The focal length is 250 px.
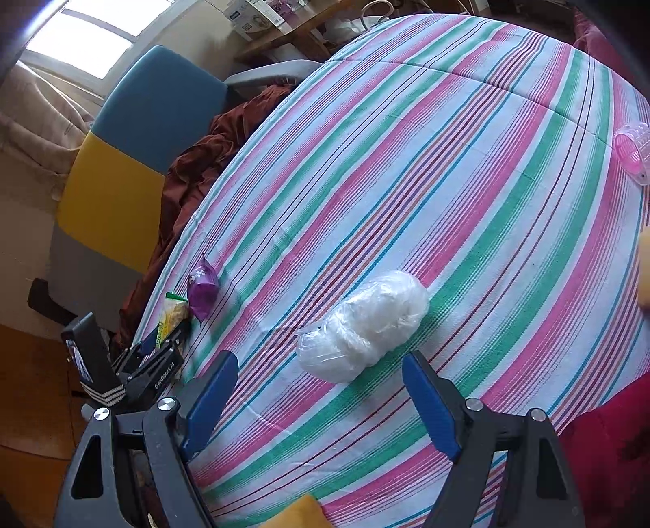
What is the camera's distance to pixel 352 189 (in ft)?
0.625

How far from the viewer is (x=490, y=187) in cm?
12.8

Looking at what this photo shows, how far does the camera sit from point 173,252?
353mm

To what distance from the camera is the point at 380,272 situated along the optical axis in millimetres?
162

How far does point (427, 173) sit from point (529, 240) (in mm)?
86

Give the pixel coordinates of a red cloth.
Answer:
(609, 446)

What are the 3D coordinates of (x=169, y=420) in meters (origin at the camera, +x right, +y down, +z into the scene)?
(-0.048, 0.044, 0.061)

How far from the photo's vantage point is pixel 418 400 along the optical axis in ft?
0.300

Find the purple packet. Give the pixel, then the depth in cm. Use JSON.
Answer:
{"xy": [201, 291], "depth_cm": 23.0}

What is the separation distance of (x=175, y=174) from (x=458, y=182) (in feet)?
1.698

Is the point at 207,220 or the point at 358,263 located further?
the point at 207,220

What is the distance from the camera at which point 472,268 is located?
0.127 meters

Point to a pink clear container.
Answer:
[633,152]

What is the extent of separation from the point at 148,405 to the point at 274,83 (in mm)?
596

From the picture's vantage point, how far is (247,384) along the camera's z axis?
0.200m

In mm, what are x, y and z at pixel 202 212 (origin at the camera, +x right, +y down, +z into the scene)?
(-174, -105, 329)

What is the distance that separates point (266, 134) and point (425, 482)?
39.8 cm

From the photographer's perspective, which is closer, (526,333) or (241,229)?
(526,333)

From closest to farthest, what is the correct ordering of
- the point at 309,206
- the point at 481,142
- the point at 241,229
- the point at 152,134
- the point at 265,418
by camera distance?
the point at 481,142
the point at 265,418
the point at 309,206
the point at 241,229
the point at 152,134

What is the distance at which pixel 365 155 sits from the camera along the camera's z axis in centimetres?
19.3
